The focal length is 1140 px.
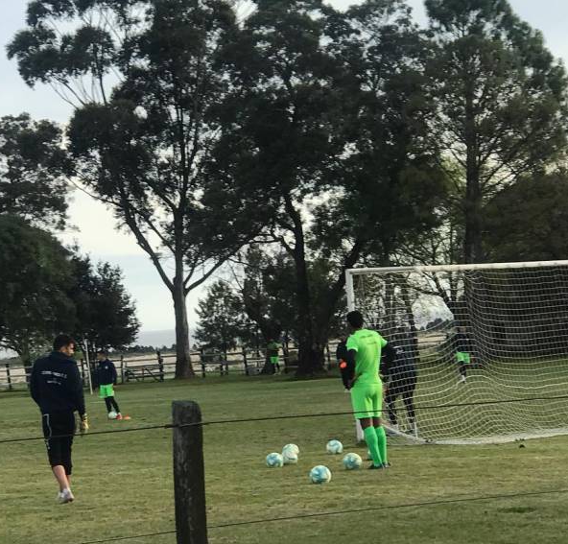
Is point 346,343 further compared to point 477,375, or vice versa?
point 477,375

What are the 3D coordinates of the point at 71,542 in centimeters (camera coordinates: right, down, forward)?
(-176, 224, 929)

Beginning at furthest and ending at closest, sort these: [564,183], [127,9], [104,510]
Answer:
1. [127,9]
2. [564,183]
3. [104,510]

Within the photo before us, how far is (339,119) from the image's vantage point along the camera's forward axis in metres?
46.6

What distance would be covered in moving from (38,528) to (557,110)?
131 feet

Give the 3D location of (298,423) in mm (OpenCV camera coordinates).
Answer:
(273, 2777, 20807)

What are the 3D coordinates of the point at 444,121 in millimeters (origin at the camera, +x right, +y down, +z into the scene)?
(6498, -6096, 46730)

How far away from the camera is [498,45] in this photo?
153 ft

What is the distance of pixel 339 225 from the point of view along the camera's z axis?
49678mm

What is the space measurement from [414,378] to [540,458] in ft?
14.0

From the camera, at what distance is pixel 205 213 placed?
50871 mm

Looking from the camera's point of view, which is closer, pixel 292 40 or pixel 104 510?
pixel 104 510

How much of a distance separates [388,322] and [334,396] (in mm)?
11344

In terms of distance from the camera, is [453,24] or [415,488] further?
[453,24]

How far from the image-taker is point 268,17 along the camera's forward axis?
4924 cm

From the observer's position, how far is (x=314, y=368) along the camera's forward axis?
4924cm

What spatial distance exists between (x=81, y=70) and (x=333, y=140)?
584 inches

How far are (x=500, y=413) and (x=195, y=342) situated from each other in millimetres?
47517

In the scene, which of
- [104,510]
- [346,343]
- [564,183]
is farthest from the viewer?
[564,183]

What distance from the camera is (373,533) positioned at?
29.4 ft

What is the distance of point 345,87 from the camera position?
4796 centimetres

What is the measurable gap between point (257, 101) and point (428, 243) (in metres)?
10.1

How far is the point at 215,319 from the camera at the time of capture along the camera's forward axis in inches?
2562
